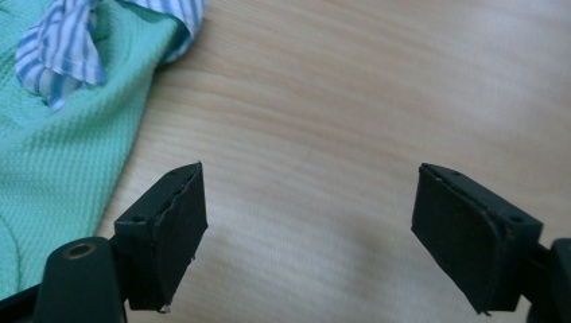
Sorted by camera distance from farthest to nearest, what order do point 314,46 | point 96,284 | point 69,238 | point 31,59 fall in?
point 314,46 > point 31,59 > point 69,238 > point 96,284

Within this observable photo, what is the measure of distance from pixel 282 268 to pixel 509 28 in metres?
0.223

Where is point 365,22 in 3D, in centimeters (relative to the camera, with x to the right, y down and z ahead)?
(5.3, -9.2, 19.1)

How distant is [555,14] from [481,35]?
0.072 m

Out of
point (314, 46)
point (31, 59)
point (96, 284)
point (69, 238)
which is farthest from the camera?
point (314, 46)

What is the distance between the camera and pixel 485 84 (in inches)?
6.86

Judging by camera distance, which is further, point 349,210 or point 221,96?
point 221,96

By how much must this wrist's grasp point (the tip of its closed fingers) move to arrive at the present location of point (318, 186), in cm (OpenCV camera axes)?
(0.7, 0.3, 2.2)

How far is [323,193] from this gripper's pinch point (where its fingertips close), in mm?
23

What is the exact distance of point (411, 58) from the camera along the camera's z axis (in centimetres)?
17.9

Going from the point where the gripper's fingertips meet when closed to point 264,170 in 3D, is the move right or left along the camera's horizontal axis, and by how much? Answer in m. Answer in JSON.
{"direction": "left", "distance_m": 0.018}

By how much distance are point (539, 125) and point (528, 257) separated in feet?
0.462

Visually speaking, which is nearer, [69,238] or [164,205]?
[164,205]

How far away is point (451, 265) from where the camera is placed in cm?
7.8

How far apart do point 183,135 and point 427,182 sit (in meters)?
0.108

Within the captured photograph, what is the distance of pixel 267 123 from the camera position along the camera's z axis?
14.8 cm

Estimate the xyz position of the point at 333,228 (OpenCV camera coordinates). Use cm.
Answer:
(2.1, 2.8, 12.6)

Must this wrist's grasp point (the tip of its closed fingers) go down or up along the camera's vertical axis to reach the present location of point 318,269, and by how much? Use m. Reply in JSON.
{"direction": "down", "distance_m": 0.035}

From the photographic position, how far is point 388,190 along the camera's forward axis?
13.6 cm

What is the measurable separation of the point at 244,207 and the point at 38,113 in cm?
11.0

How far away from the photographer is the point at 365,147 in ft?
0.480

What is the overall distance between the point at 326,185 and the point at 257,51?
0.090 meters

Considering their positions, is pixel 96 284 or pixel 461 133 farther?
pixel 461 133

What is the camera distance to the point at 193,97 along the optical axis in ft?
0.498

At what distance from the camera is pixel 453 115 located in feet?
0.529

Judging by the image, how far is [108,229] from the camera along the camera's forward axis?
0.119 m

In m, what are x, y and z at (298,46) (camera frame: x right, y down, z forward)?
(0.008, -0.070, 0.175)
